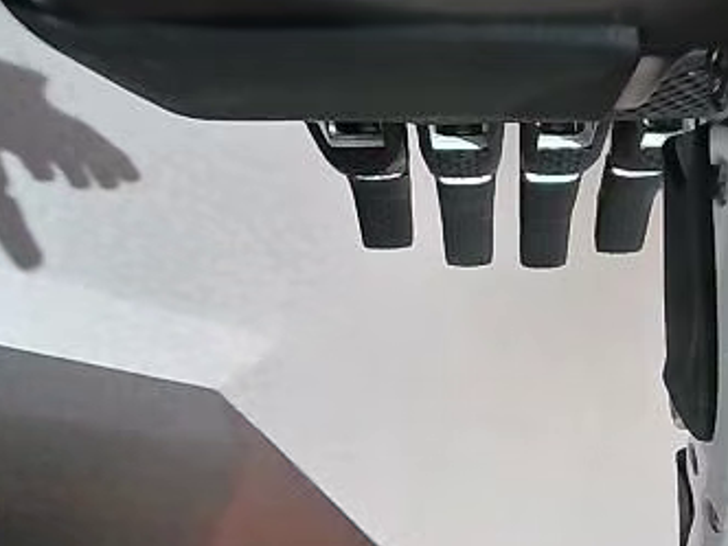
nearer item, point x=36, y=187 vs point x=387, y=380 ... Point x=36, y=187
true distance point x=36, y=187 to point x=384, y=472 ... 51 centimetres
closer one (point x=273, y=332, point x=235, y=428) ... Point x=235, y=428
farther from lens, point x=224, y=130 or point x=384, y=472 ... Point x=384, y=472
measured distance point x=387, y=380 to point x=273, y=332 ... 17 centimetres
